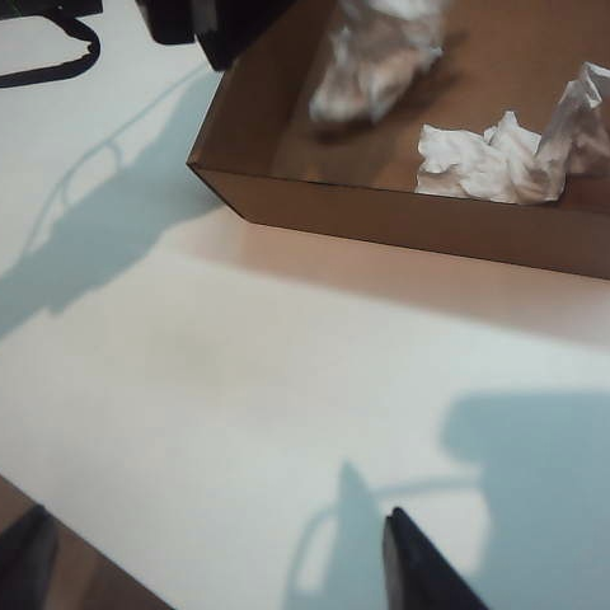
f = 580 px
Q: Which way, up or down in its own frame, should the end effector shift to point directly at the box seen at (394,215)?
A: Down.
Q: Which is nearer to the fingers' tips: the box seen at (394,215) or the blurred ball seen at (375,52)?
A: The box.
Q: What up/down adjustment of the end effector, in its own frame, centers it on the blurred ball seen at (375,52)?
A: Up 3.4 cm.
